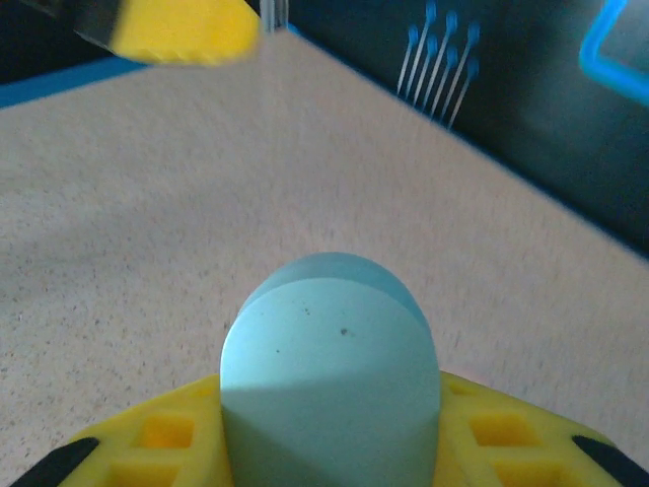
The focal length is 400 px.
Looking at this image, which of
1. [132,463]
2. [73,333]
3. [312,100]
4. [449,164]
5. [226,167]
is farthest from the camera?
[312,100]

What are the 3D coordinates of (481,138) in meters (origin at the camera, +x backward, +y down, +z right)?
(-0.585, -0.161, 0.229)

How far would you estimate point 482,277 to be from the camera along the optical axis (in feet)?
1.404

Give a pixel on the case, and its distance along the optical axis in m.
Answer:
[331, 371], 0.070 m

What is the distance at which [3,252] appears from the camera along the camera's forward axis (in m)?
0.392

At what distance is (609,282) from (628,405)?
0.142 metres

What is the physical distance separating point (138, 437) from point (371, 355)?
0.133ft

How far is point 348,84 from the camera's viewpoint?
2.123 feet

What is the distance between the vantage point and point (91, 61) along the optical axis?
0.635 m

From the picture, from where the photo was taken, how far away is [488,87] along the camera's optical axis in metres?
0.539

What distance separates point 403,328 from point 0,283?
44.0 cm

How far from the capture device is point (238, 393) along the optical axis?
73mm

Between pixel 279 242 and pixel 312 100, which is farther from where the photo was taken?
pixel 312 100

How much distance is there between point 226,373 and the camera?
7.3 centimetres

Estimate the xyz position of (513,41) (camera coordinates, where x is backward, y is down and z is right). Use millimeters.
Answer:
(-486, -255, 232)

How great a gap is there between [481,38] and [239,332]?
0.571 m

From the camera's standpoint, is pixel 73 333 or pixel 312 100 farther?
pixel 312 100

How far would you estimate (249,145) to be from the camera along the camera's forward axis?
0.528 metres
